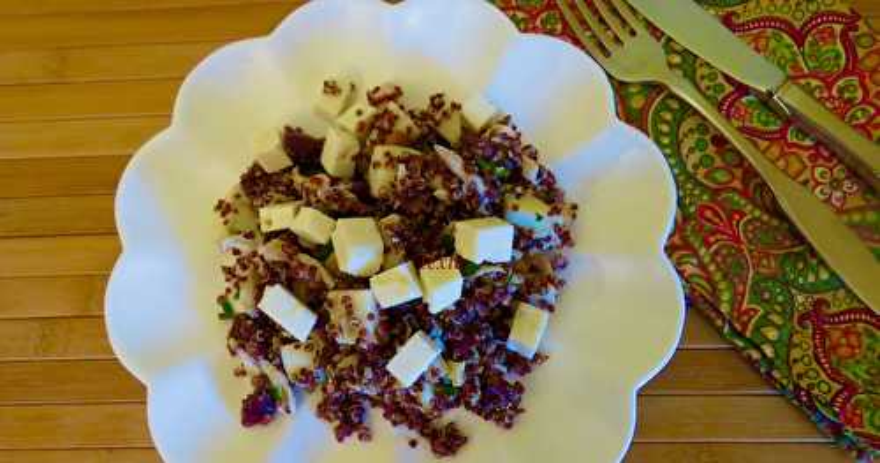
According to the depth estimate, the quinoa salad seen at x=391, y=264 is forty-two centimetres from the camera.
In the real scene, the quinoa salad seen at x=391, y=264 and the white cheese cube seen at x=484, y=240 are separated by four centimetres, point to point.
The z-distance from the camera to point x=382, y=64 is forty-eight centimetres.
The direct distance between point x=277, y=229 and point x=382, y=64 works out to nine centimetres.
